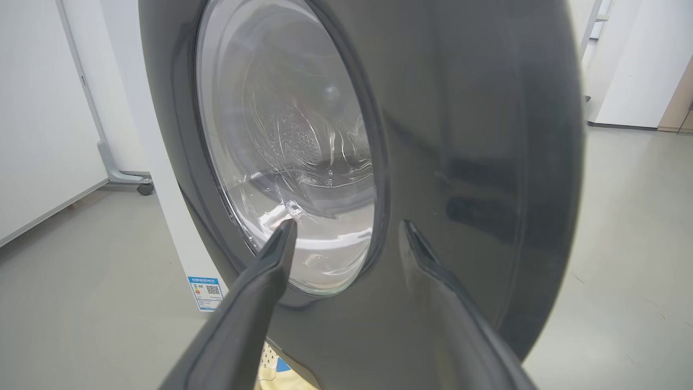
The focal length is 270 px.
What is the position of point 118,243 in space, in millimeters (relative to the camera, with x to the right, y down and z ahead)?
(-724, 180, 840)

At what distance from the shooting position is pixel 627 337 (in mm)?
593

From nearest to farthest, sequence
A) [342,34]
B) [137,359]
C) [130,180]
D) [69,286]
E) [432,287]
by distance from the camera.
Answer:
[432,287] → [342,34] → [137,359] → [69,286] → [130,180]

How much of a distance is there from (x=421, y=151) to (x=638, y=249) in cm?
128.2

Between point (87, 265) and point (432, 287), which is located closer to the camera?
point (432, 287)

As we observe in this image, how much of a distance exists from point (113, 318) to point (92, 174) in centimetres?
71.1

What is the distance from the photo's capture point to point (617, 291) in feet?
2.368

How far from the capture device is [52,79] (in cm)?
83.4

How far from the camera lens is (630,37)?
2182mm

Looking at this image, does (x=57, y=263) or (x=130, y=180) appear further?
(x=130, y=180)

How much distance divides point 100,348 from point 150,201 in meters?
0.664

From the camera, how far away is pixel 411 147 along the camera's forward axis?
121 millimetres

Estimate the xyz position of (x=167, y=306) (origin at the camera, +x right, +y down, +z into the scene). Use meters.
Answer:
(-0.431, 0.290, 0.640)

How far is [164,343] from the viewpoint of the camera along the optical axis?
55.8 centimetres

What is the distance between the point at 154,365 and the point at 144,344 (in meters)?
0.063

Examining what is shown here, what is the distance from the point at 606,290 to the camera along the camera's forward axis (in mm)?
728

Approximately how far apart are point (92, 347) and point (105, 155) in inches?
33.01

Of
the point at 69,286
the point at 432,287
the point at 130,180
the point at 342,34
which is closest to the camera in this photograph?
the point at 432,287

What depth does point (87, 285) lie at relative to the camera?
2.249ft

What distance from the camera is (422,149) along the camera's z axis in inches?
4.62

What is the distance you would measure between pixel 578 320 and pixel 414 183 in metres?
0.829

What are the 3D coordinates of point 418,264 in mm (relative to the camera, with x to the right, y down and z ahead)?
(24, 25, 86)

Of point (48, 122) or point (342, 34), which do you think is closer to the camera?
point (342, 34)
